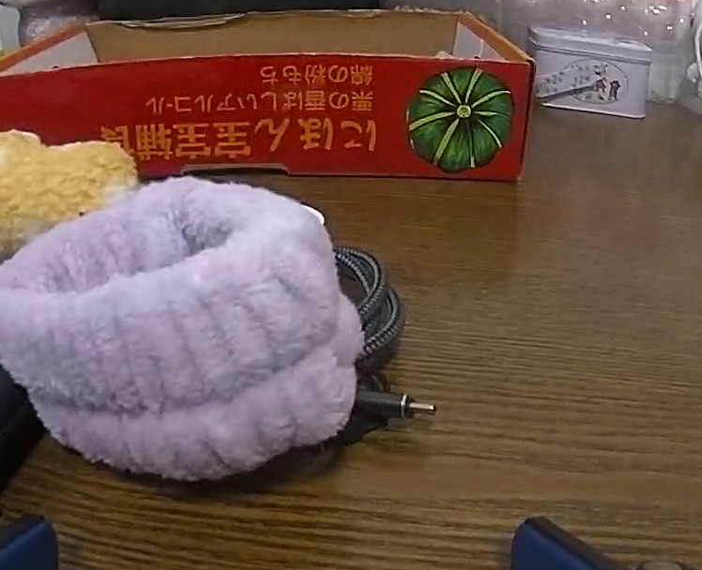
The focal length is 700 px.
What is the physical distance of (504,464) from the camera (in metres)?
0.190

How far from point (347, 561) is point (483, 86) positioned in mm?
274

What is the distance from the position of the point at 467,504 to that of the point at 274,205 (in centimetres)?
9.2

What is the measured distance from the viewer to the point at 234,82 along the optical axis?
35.6cm

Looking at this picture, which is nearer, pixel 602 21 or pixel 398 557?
pixel 398 557

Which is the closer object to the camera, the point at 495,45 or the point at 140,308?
the point at 140,308

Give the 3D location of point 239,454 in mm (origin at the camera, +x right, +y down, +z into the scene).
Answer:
(-24, 37, 150)

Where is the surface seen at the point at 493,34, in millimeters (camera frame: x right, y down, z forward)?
(97, -170, 443)

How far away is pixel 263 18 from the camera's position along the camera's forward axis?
547 millimetres

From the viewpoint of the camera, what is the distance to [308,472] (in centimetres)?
18.5

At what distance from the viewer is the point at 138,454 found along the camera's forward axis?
15.4cm

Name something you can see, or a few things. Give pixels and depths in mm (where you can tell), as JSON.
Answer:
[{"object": "black cable", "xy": [375, 310]}, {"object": "tin", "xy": [589, 71], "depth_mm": 542}, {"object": "band", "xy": [183, 330]}, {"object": "open red cardboard box", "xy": [248, 123], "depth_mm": 368}]

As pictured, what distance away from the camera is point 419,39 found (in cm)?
55.8

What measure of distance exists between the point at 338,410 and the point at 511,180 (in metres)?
0.265

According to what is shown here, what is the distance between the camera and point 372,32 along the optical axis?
21.84 inches

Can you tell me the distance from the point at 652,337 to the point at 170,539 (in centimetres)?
19.1

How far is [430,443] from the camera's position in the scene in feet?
0.646

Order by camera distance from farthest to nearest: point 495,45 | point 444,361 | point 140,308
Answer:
point 495,45
point 444,361
point 140,308
